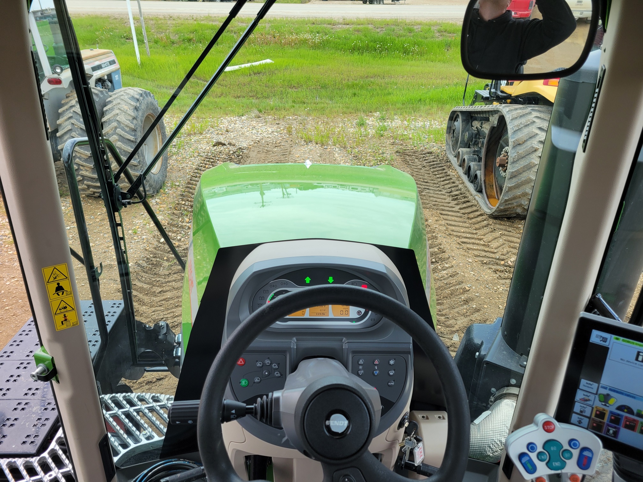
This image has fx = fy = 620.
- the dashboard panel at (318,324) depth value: 114.6cm
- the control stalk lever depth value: 91.7cm
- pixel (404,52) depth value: 140.3cm
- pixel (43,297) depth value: 98.6cm
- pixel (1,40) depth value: 87.5cm
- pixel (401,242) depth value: 122.1cm
